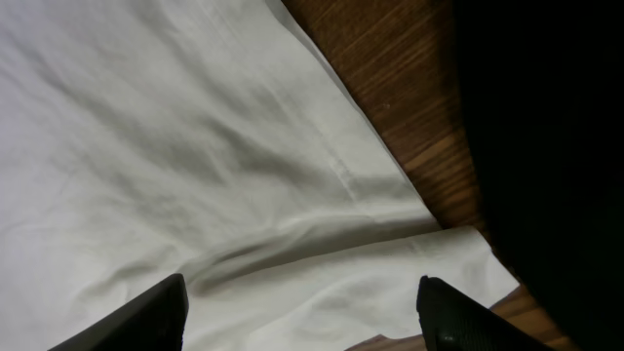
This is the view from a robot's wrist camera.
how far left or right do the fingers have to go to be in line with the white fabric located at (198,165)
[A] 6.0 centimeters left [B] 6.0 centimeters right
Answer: [A] 6.0 centimeters left
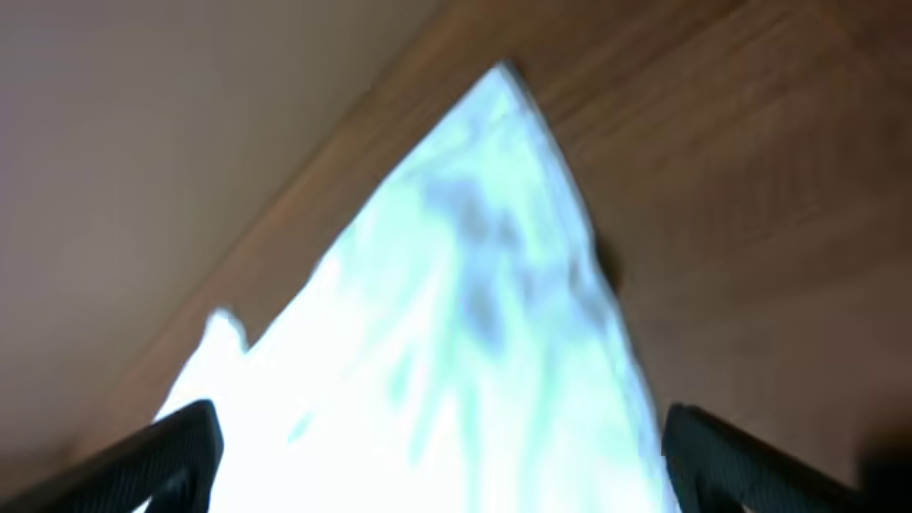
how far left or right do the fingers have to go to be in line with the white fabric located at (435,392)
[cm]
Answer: 1.2 centimeters left
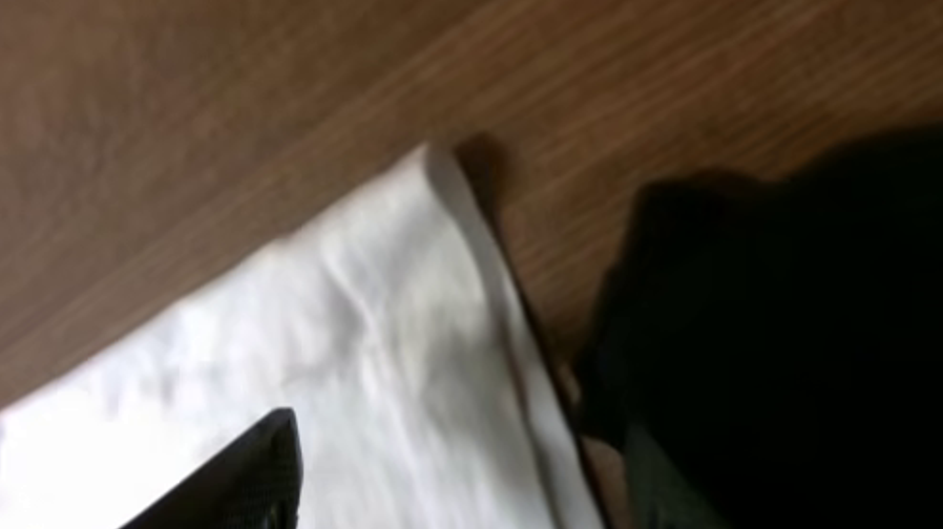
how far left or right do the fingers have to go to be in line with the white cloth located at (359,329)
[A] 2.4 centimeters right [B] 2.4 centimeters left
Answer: [B] 2.4 centimeters left
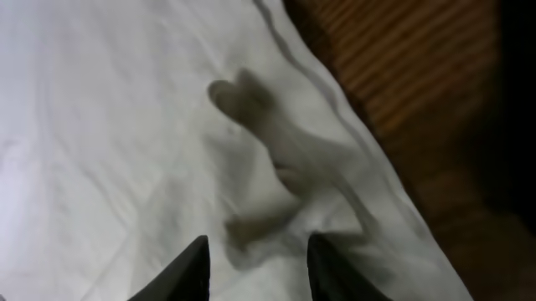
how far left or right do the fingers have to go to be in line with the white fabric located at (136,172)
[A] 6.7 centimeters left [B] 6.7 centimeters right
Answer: [A] 6.7 centimeters left
